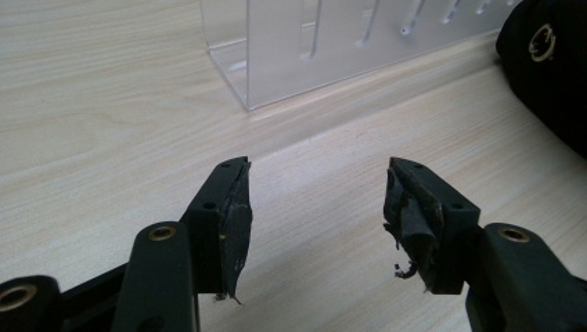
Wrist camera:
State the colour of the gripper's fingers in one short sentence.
The gripper's fingers are black.

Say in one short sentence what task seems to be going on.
The open gripper is over a tabletop with nothing between its fingers, so the exact task isn't clear.

Determine whether the surface at (46, 148) or the surface at (288, 299) is closer to the camera.
I'd say the surface at (288, 299).

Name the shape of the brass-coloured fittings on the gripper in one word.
Round

i need the depth for the rack @ (332, 47)
I need it in cm. No need to be exact.
The rack @ (332, 47) sits about 17 cm away.

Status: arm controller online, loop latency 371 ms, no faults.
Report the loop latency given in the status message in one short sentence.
The loop latency is 371 ms.

